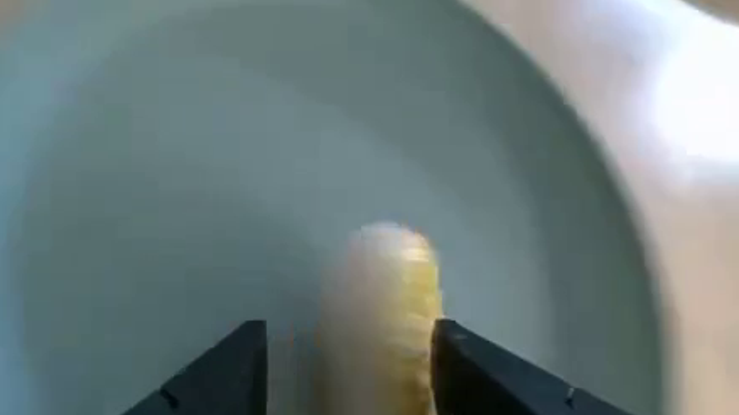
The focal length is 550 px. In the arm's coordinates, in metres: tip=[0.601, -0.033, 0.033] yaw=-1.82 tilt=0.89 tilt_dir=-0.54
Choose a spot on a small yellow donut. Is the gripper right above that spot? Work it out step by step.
Small yellow donut: at (382, 356)
Spot straight below the gripper: (351, 341)
Error right in the image ≈ 0.004 m
Error up in the image ≈ -0.004 m
Image right, in the arm's axes = (cos(yaw), sin(yaw)) = (cos(-1.82), sin(-1.82)) = (-0.247, -0.969)
Image up, in the arm's axes = (-sin(yaw), cos(yaw)) = (0.969, -0.247)
Move = error right × image right + error up × image up = 0.004 × (-0.247, -0.969) + (-0.004) × (0.969, -0.247) = (-0.005, -0.003) m
New position = tip + move = (0.601, -0.033) + (-0.005, -0.003) = (0.596, -0.036) m
Length of the move = √((-0.005)² + (-0.003)²) = 0.006 m
Lined up (within 0.02 m)? 0.006 < 0.02, so yes
